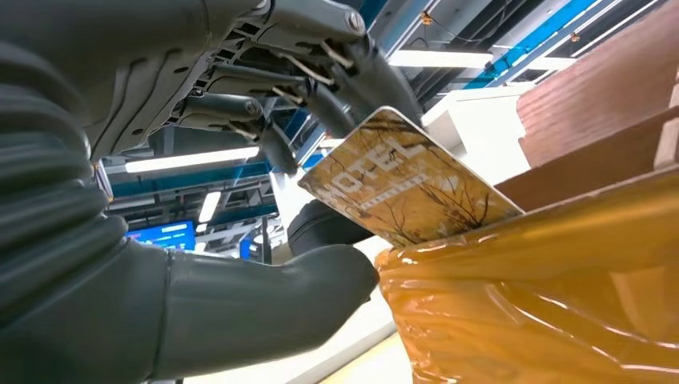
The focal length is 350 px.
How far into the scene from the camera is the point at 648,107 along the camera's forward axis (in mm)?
176

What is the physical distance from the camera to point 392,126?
82 mm

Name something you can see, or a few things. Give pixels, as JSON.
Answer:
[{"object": "hotel key card", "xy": [404, 188]}]
